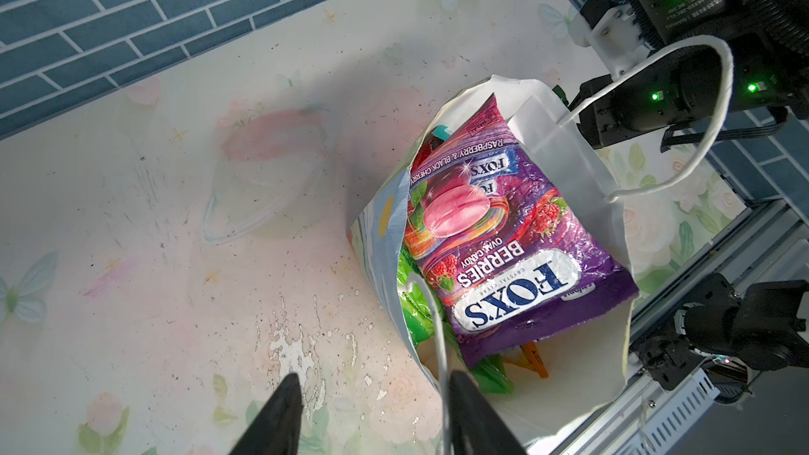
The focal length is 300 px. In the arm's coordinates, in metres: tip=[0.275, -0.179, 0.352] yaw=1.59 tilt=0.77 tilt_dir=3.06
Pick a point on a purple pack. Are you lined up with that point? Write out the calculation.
Purple pack: at (517, 269)
Spot straight below the gripper: (346, 328)
Gap right in the image ~ 0.123 m
Gap up in the image ~ 0.048 m
Image right, in the arm's axes = (cos(yaw), sin(yaw)) = (cos(1.59), sin(1.59)) = (-0.019, 1.000)
Image up, in the arm's axes = (-sin(yaw), cos(yaw)) = (-1.000, -0.019)
Move = gap right * image right + gap up * image up = 0.123 * (-0.019, 1.000) + 0.048 * (-1.000, -0.019) = (-0.050, 0.122) m
Goal = tip + move = (0.275, -0.179) + (-0.050, 0.122) = (0.225, -0.057) m
Length of the move = sqrt((-0.050)**2 + 0.122**2) = 0.132 m
Lined up (within 0.02 m)? 0.132 >= 0.02, so no
